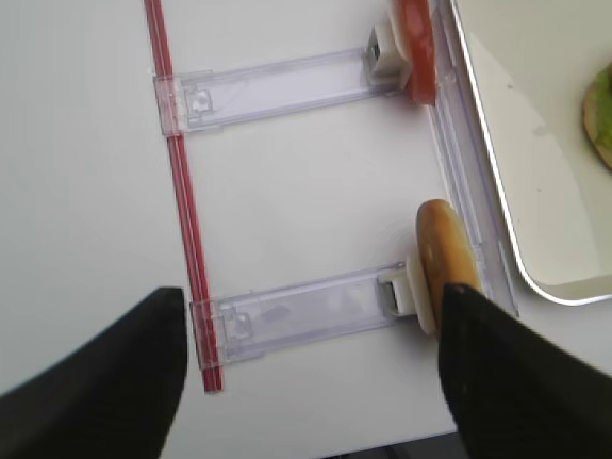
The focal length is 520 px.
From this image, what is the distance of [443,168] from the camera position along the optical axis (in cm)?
32.2

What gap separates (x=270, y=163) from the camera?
1.061 feet

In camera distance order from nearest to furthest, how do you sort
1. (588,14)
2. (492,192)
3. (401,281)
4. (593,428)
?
1. (593,428)
2. (401,281)
3. (492,192)
4. (588,14)

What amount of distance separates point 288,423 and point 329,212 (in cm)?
12.5

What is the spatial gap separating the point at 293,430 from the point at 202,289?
0.319 ft

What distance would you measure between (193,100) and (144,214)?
3.05 inches

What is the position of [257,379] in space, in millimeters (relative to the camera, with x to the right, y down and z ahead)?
(-29, 88, 312)

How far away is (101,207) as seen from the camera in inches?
12.66

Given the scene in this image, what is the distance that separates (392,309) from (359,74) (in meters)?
0.15

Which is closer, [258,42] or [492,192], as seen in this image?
[492,192]

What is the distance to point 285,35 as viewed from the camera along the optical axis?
1.083 ft

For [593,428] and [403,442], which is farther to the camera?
[403,442]

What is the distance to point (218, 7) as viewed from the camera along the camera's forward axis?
332mm

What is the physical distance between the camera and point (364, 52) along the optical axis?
32.7 centimetres

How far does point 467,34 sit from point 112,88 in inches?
9.00

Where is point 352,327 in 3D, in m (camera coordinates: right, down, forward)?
(0.028, 0.058, 0.314)

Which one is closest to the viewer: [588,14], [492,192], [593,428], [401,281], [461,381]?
[593,428]

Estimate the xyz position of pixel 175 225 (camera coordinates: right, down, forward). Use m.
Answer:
(-0.080, -0.003, 0.320)

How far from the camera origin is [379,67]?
304 millimetres

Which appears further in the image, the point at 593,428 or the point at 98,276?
the point at 98,276

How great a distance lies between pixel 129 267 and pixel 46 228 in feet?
0.18

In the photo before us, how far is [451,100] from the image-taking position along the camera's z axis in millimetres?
322

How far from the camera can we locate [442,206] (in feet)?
0.83
